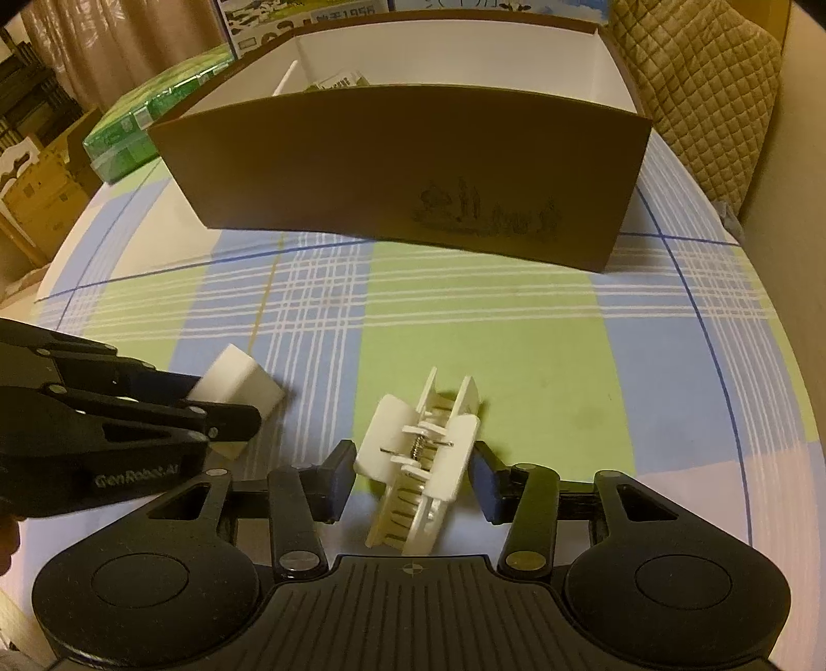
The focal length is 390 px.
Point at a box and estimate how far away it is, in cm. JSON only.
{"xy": [506, 136], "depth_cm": 15.8}
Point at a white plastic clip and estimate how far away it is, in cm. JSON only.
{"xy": [417, 450], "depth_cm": 13.0}
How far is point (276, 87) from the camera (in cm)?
30.4
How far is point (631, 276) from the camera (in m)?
0.216
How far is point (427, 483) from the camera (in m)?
0.120
